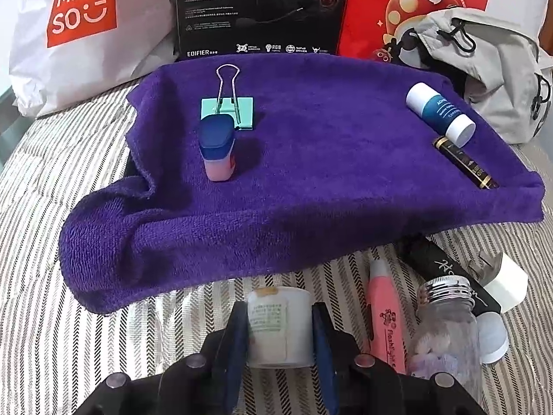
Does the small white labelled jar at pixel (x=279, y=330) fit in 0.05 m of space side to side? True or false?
True
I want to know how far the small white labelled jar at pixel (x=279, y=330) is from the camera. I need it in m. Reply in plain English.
The small white labelled jar at pixel (x=279, y=330) has a depth from the camera of 0.100 m.
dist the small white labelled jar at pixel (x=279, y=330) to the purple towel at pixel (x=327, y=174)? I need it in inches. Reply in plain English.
The small white labelled jar at pixel (x=279, y=330) and the purple towel at pixel (x=327, y=174) sit about 4.5 in from each other.
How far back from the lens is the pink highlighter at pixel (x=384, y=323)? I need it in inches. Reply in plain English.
The distance from the camera to the pink highlighter at pixel (x=384, y=323) is 4.6 in.
